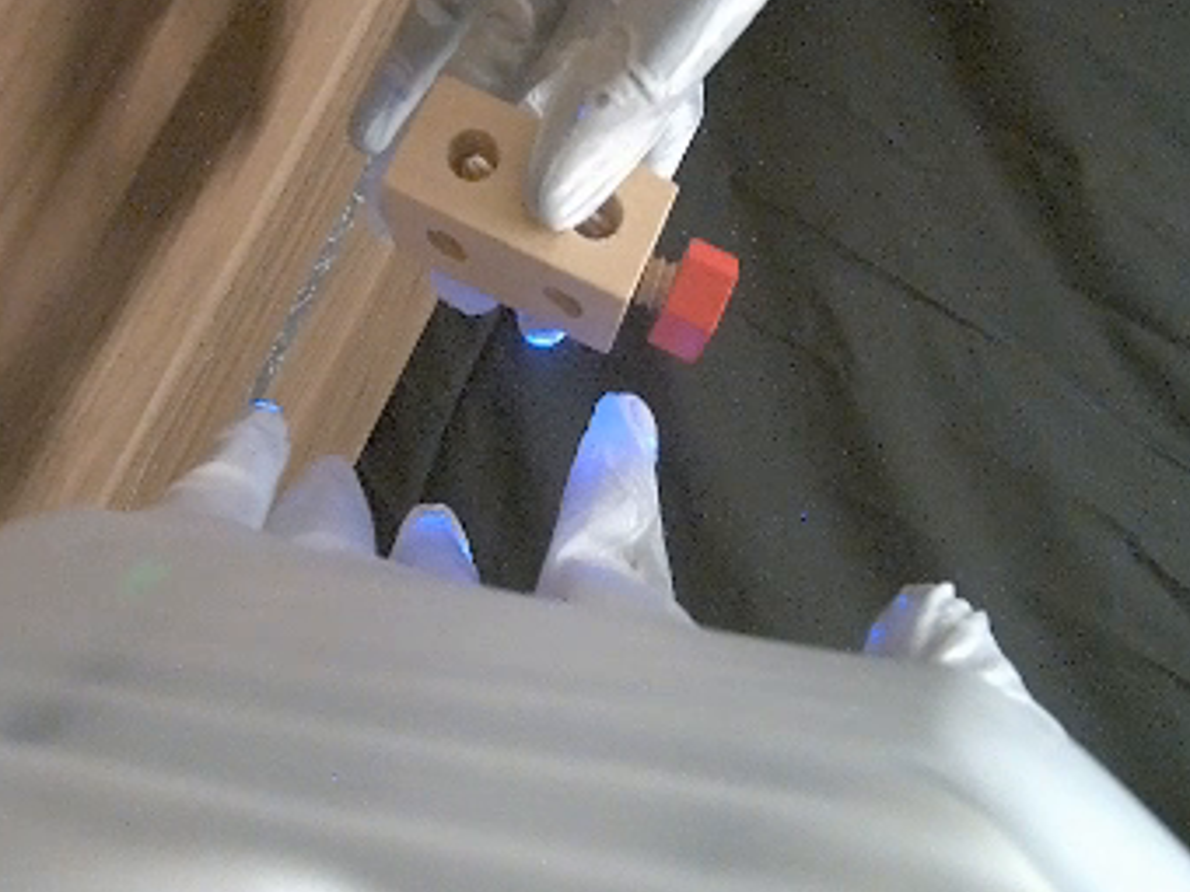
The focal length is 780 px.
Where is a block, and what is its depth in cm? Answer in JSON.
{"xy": [516, 187], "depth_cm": 18.6}
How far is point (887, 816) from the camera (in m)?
0.061
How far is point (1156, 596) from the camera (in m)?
0.660
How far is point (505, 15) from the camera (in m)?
0.206
